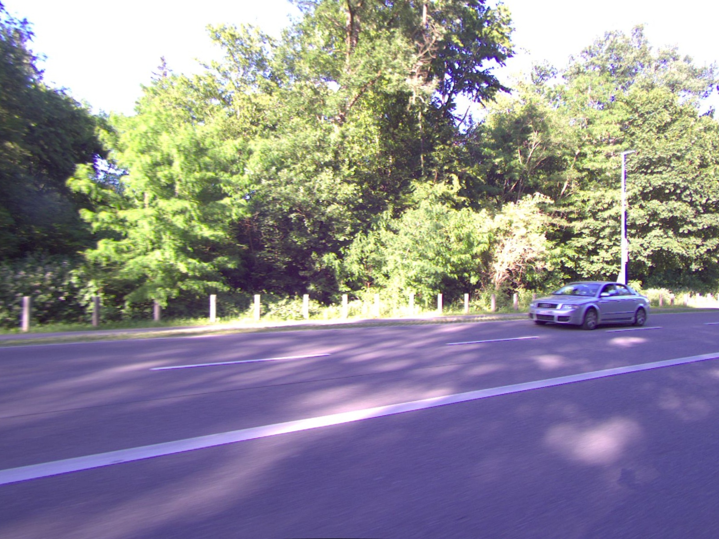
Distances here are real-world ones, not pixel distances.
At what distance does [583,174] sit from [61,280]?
3108 centimetres

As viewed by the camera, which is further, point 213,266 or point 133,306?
point 213,266

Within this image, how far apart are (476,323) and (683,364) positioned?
5635 millimetres

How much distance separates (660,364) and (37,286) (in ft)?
49.1

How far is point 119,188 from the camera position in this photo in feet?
49.9

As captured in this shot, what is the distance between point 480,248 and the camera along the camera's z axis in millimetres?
24537

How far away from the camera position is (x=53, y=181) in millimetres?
22276

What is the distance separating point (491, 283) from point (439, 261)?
4.14 metres

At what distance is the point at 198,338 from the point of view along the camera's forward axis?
29.2 ft

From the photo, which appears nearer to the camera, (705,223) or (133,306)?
(133,306)

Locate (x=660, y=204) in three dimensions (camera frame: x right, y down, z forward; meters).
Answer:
(16.82, -3.50, 25.74)

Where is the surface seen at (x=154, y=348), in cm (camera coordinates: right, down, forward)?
(-369, 136, 776)

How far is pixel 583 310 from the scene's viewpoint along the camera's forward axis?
13.3 metres

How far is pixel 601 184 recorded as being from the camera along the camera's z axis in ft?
95.2

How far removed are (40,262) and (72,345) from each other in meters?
9.31

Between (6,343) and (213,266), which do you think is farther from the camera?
(213,266)

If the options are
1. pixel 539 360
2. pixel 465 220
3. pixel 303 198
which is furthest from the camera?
pixel 465 220

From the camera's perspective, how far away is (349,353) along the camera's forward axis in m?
7.83

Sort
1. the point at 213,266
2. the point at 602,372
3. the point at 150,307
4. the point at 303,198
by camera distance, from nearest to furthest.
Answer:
1. the point at 602,372
2. the point at 150,307
3. the point at 213,266
4. the point at 303,198

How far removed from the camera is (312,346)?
27.1 ft

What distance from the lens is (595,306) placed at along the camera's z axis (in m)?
13.4

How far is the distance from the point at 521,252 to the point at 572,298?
12.5 meters

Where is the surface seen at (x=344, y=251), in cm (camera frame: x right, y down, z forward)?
(-75, -87, 2176)
